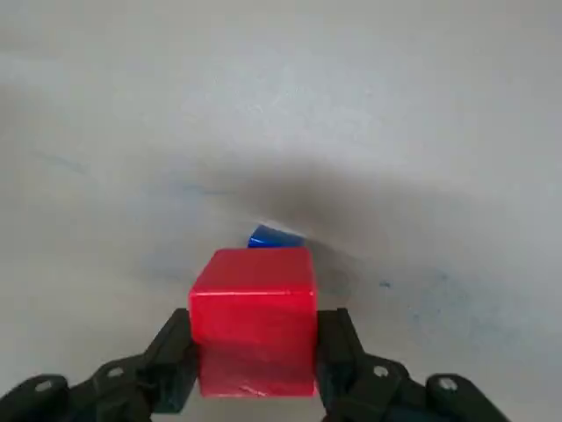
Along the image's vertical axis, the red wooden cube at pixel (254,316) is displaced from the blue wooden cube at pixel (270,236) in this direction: down.
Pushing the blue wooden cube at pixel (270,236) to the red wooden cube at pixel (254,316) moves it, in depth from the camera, closer
